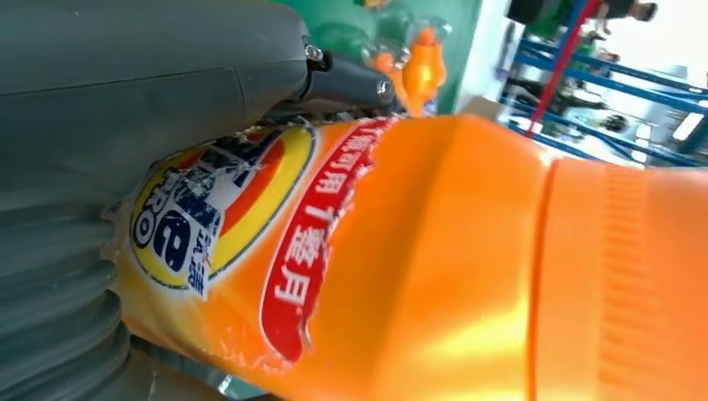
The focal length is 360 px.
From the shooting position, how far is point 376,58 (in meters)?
0.438

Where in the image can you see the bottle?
[435, 251]

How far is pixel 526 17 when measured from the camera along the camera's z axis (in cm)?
87.0
